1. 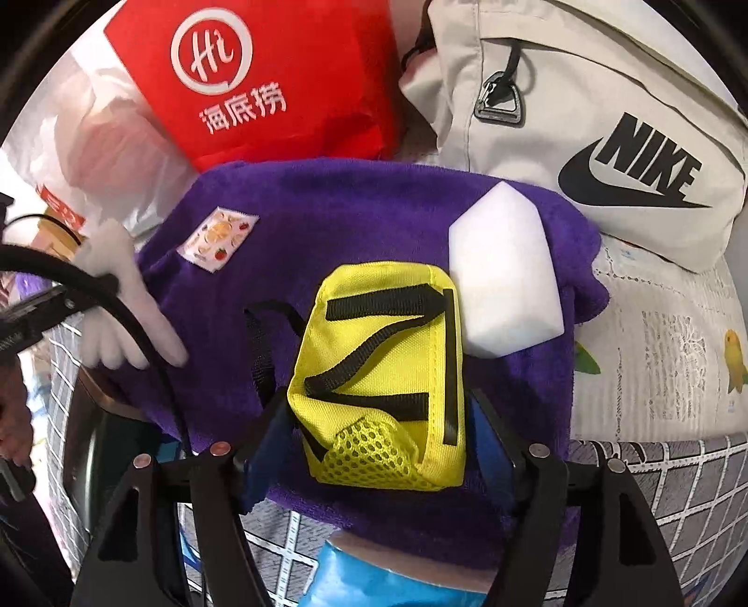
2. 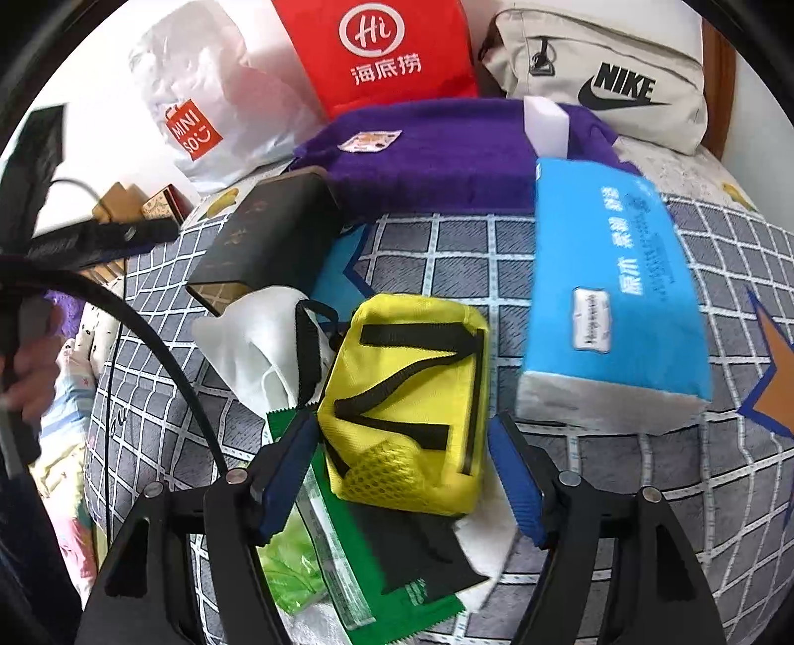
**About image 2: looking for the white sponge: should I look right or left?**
Right.

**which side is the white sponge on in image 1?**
Right.

